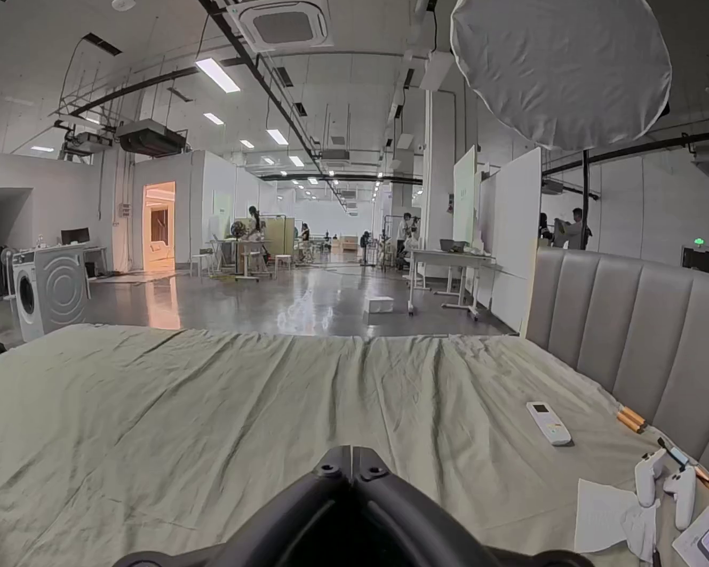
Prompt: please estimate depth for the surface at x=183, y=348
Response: That's 81.8 centimeters.

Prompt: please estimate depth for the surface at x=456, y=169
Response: That's 440.9 centimeters.

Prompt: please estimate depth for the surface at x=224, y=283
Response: That's 524.6 centimeters.

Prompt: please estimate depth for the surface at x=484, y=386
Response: That's 65.5 centimeters.

